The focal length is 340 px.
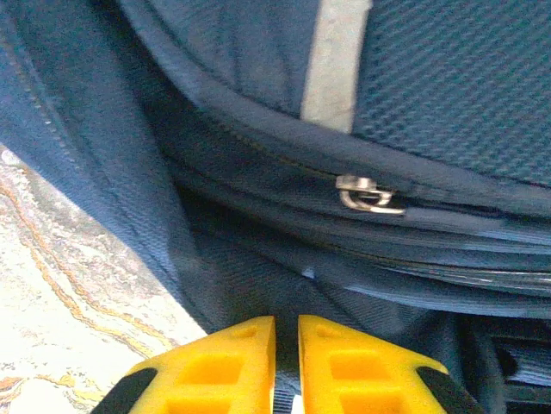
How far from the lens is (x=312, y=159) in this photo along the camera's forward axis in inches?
3.12

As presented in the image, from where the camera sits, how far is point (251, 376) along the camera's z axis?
0.06 m

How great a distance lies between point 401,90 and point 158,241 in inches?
2.64

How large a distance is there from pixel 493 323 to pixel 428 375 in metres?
0.06

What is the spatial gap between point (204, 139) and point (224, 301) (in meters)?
0.04

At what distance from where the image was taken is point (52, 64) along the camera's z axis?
0.07 m

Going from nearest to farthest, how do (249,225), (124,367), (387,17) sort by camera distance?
1. (387,17)
2. (249,225)
3. (124,367)

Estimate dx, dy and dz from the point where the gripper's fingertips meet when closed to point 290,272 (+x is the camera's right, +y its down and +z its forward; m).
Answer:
(0.002, -0.016, 0.005)

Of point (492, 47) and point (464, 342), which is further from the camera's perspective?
point (464, 342)

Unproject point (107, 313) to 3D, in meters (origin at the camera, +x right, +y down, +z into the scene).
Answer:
(-0.065, 0.040, 0.126)

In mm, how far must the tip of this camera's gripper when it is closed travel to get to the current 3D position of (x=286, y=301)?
9

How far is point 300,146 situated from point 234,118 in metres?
0.02

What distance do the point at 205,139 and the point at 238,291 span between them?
4.2 cm

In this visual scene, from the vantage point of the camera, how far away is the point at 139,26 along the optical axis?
75 mm

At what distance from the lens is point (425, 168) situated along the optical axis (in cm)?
7.3

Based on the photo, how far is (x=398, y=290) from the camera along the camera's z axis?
3.81 inches

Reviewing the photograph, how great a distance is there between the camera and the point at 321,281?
0.10 metres

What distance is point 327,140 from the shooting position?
2.96 inches

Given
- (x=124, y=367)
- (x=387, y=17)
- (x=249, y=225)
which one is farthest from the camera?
(x=124, y=367)

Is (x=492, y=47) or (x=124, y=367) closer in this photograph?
(x=492, y=47)

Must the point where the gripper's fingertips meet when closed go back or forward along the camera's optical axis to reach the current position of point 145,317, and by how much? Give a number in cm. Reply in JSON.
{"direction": "forward", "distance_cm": 3.6}

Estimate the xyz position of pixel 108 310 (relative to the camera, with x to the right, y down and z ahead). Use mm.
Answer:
(-65, 39, 127)

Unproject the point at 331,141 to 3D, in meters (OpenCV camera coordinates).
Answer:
(0.012, -0.015, 0.075)

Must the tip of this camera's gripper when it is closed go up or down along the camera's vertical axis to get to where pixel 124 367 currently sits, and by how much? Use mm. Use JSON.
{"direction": "down", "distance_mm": 26}

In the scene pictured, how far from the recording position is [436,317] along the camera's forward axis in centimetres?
10.9

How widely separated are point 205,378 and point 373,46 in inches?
3.10

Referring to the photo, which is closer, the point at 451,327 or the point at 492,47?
the point at 492,47
